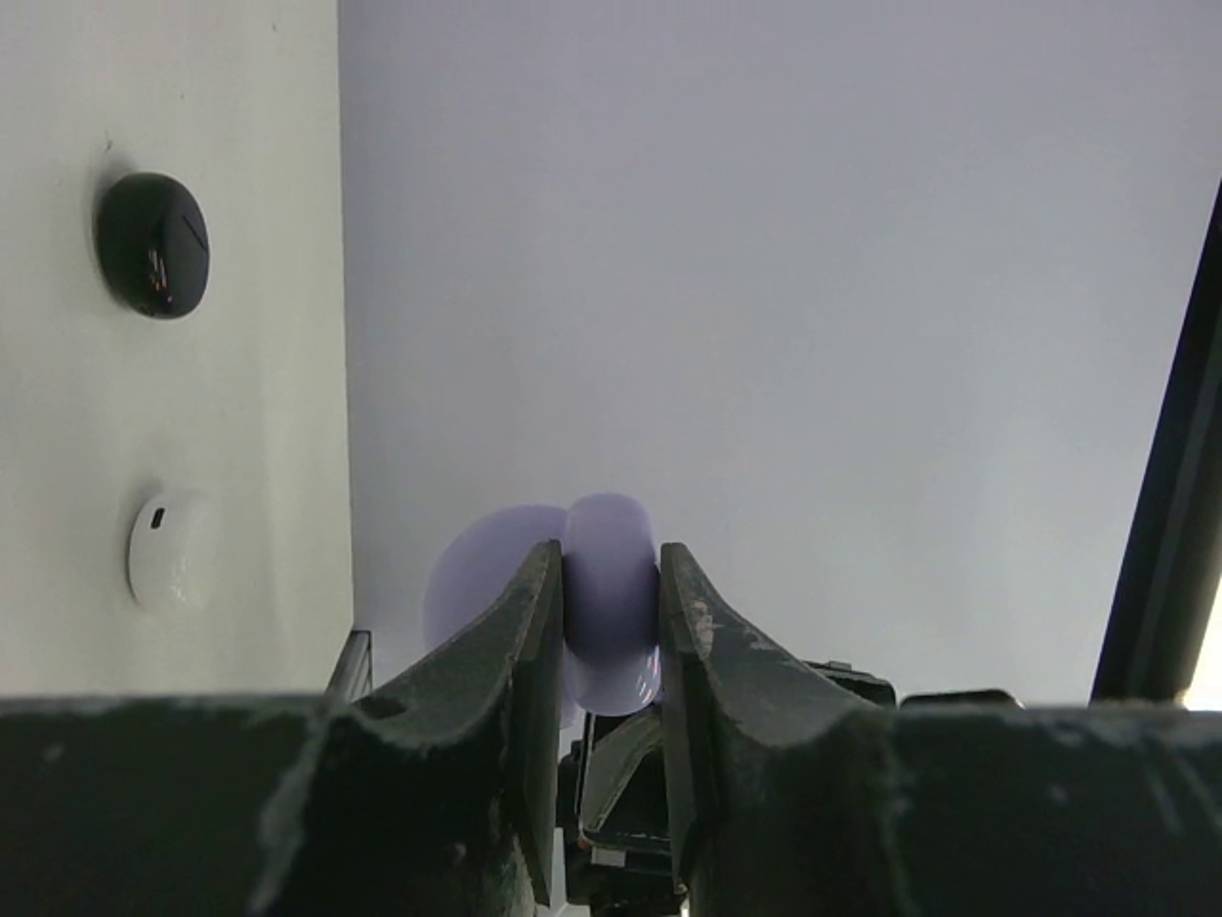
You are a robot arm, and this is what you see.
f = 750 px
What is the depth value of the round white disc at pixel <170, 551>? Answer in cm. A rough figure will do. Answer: Approx. 26 cm
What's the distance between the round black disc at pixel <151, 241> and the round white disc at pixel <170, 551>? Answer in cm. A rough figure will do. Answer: Approx. 11 cm
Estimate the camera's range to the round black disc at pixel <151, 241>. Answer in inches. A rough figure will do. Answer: Approx. 9 in
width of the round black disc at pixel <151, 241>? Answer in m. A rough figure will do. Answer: Approx. 0.04 m
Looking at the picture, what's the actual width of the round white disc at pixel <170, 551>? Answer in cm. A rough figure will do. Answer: Approx. 3 cm
